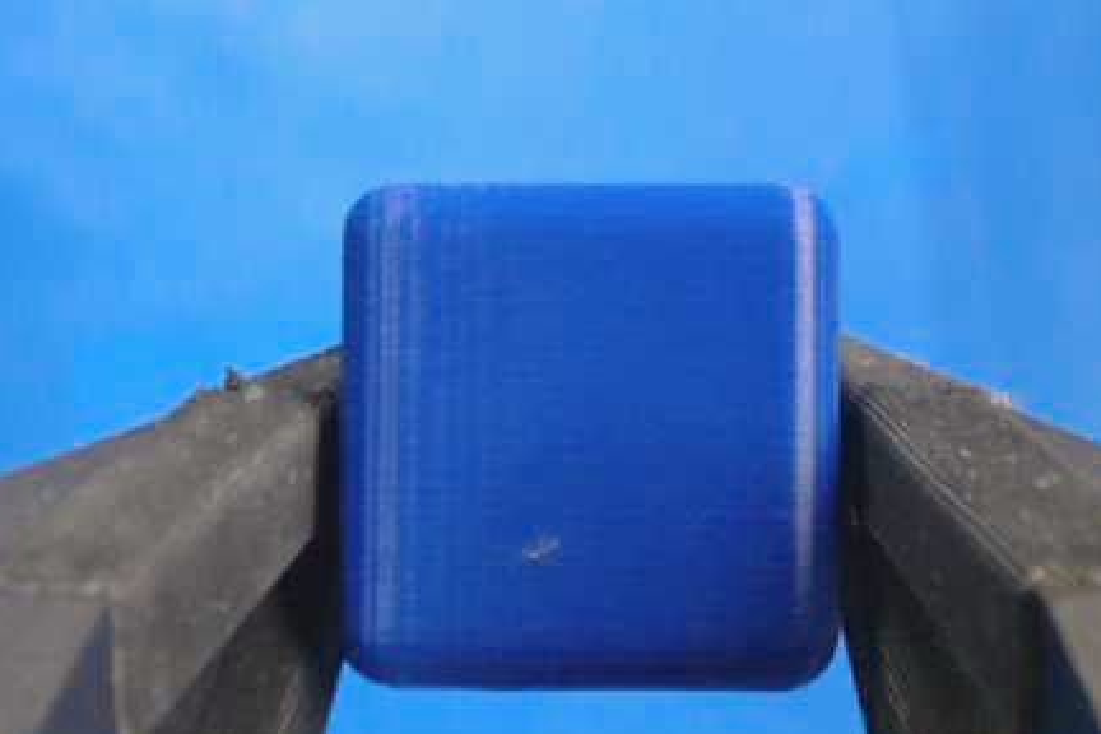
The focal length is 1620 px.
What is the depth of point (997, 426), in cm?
12.5
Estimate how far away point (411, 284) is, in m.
0.140
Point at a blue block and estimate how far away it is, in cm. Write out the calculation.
Position in the image: (590, 370)
Edge pixels: (590, 187), (590, 686)
Size in pixels = 686 - 187 = 499 px
Actual size ≈ 4.3 cm
Distance = focal length * actual size / size in pixels = 1620 * 4.3 / 499 = 14.0 cm
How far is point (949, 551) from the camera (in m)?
0.116
